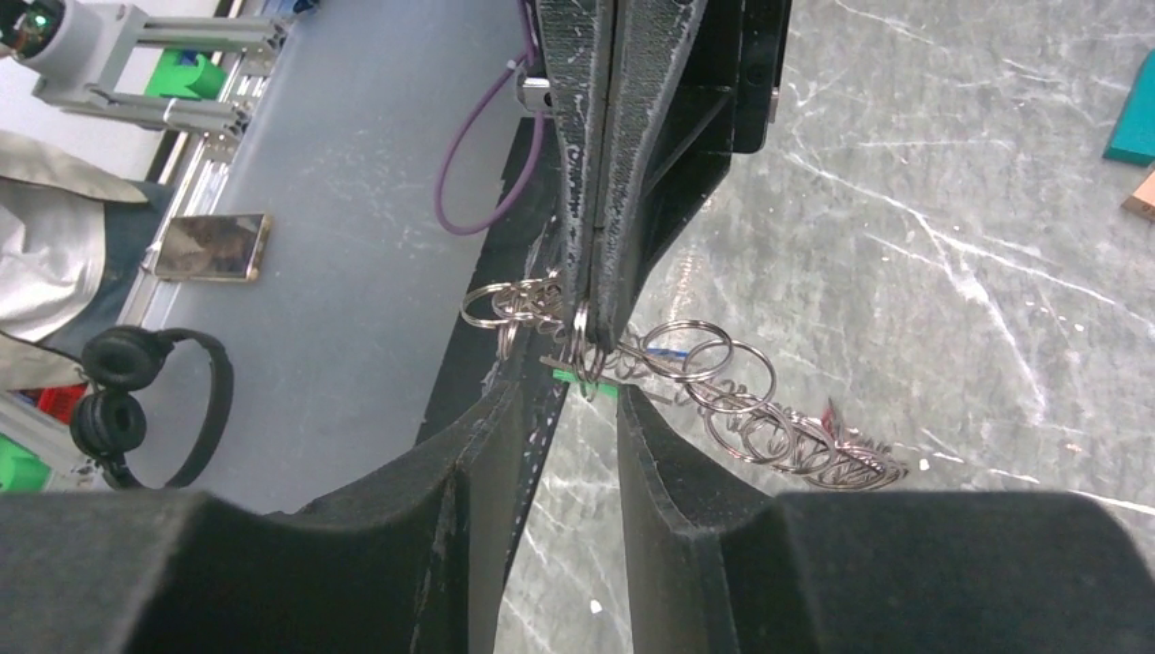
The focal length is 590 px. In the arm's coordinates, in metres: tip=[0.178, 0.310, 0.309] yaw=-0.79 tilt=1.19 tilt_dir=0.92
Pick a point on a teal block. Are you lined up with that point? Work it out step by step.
Teal block: pixel (1124, 142)
Going straight down, the gripper lands at: (725, 468)
Gap right in the image ~ 0.268 m
Gap up in the image ~ 0.198 m
Image right, in the arm's axes = (cos(yaw), sin(yaw)) = (cos(-0.79), sin(-0.79)) = (0.704, -0.710)
Image up, in the arm's axes = (-sin(yaw), cos(yaw)) = (0.710, 0.704)
Move = gap right * image right + gap up * image up = 0.268 * (0.704, -0.710) + 0.198 * (0.710, 0.704) = (0.329, -0.051) m
New position = tip + move = (0.178, 0.310) + (0.329, -0.051) = (0.507, 0.259) m
Distance to move = sqrt(0.329**2 + (-0.051)**2) = 0.333 m
Lined up (within 0.02 m)? 0.333 >= 0.02, so no
